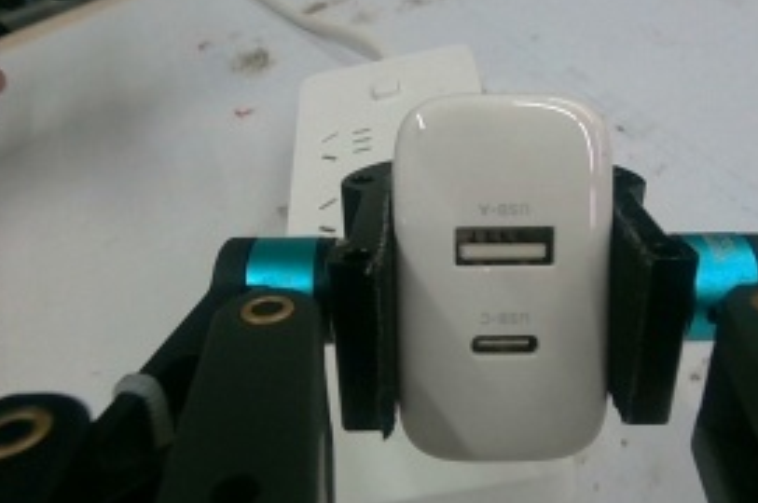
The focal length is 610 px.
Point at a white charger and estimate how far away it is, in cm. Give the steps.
Location: (502, 157)
Edge pixels: (502, 96), (502, 459)
Size in the image = 459 - 96 = 363 px
Real size ≈ 5.7 cm
Distance = focal length * real size / size in the image = 610 * 5.7 / 363 = 9.6 cm
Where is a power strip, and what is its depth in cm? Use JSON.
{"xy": [406, 493], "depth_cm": 16.0}
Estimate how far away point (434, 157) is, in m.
0.092
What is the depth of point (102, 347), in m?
0.251
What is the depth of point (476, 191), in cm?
9.3
